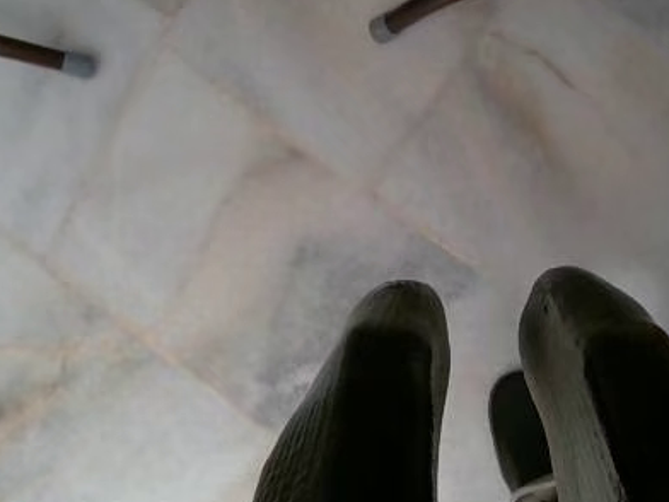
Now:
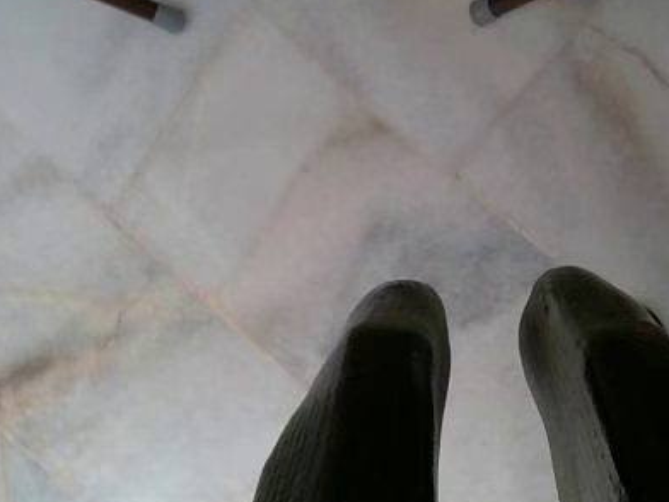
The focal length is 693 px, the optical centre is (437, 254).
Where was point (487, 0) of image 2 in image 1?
[385, 18]
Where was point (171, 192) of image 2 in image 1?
[100, 236]
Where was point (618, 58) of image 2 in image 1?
[521, 63]
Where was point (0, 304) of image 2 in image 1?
out of view
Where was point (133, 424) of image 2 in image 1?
[88, 465]
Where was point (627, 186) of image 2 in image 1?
[540, 190]
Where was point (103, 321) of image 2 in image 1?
[48, 368]
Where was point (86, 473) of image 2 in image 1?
out of view
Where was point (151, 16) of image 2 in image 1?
[58, 65]
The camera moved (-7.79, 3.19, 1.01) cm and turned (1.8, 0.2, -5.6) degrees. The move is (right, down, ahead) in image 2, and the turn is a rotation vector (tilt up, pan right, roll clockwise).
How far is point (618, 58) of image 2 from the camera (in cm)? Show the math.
Same point in image 1: (521, 63)
Lens distortion: small
Corrected for the turn = (521, 63) rotated by (-1.8, -0.2, 5.6) degrees = (535, 95)
Parallax in x = 535 - 618 = -83 px
Pixels from centre = 535 - 437 = 98 px
Depth = (focal length · move right - pixels from centre · move ahead) / parallax = (693 · (-7.79) - 98 · 1.01) / (-83) = (-5398.47 - 98.98) / (-83) = -5497.45 / (-83) = 66.2 cm
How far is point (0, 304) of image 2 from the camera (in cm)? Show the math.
Same point in image 1: out of view, so can't triangulate
Depth by eye ≈ 70.2 cm
